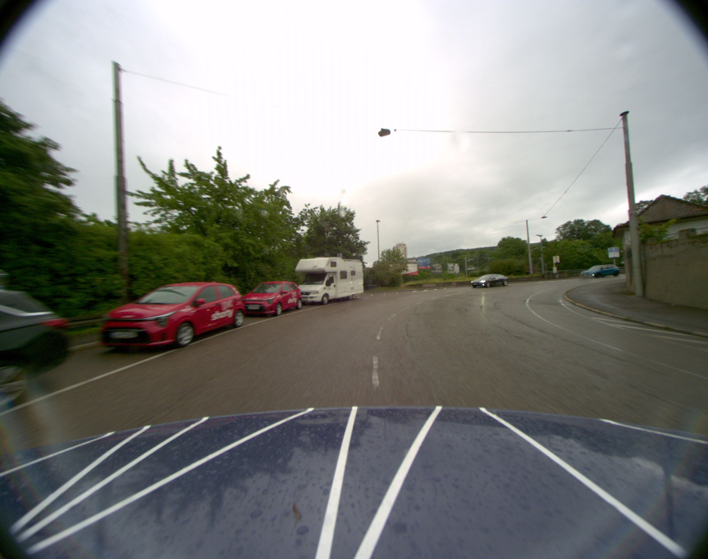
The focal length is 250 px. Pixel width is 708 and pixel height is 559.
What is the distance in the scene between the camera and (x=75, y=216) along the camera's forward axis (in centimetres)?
746

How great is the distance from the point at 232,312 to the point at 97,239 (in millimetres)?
6103

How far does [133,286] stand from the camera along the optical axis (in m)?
8.85

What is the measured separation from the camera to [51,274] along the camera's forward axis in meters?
6.86

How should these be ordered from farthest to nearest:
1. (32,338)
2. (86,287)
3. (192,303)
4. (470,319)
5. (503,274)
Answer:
(503,274)
(470,319)
(86,287)
(192,303)
(32,338)

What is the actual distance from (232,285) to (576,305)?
19.7 meters

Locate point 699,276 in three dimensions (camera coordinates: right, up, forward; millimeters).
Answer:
(13792, 253, 9967)

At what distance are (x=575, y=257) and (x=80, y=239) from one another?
246 feet

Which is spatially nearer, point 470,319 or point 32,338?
point 32,338

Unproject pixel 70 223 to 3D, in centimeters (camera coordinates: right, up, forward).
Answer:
(-961, 196, 838)

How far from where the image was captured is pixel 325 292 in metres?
15.1

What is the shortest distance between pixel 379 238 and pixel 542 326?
122 ft

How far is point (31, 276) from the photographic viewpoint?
6679 mm

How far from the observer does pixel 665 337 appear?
7.55 meters

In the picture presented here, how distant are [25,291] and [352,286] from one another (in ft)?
45.6

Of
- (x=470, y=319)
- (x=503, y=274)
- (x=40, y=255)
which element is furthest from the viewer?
(x=503, y=274)

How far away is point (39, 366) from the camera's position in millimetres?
3330

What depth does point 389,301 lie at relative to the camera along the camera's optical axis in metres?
19.8

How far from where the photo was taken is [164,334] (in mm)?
5188

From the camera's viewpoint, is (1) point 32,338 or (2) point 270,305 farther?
(2) point 270,305

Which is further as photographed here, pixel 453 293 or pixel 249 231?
pixel 453 293

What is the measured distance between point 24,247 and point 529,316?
713 inches

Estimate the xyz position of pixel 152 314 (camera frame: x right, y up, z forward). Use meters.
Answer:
(-4.48, -0.70, 5.48)
